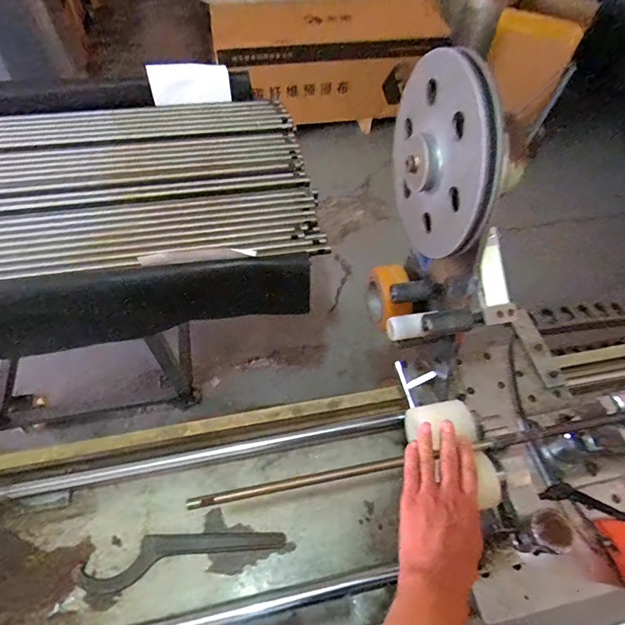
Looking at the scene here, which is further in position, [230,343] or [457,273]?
[230,343]

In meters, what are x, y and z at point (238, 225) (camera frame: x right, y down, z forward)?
(-0.171, -0.199, 0.948)

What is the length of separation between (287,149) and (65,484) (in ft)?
2.91

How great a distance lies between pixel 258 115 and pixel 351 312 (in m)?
0.82

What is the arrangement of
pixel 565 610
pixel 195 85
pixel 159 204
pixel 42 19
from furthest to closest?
1. pixel 42 19
2. pixel 195 85
3. pixel 159 204
4. pixel 565 610

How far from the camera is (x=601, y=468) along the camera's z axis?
674 mm

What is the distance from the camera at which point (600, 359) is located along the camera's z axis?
3.043ft

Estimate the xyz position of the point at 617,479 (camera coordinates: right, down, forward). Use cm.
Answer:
(49.5, 27.1, 66.8)

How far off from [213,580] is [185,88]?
1201 millimetres

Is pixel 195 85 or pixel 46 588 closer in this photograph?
pixel 46 588

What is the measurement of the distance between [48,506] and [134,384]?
991 millimetres

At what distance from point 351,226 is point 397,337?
5.448 ft

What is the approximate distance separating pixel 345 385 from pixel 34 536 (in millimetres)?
1184

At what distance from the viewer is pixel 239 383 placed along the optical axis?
1639 millimetres

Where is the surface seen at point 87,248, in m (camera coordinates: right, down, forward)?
(-0.484, -0.138, 0.886)

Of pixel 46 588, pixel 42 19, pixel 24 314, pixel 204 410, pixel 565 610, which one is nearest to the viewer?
pixel 565 610

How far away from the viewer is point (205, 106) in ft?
3.95

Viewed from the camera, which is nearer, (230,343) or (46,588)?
(46,588)

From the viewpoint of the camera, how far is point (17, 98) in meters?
2.08

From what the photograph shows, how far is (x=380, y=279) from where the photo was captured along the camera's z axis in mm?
703

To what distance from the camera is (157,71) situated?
1127 millimetres

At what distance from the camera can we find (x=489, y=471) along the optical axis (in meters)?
0.52

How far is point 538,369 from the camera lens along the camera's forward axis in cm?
78.1
